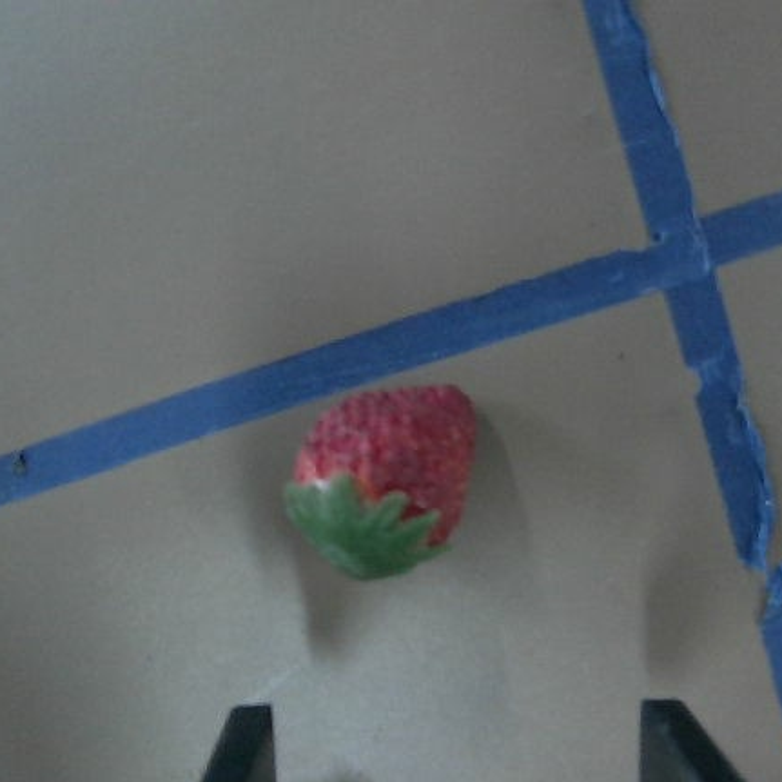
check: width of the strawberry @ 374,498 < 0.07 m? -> yes
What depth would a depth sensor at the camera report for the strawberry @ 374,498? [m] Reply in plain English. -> Somewhere near 0.138 m.
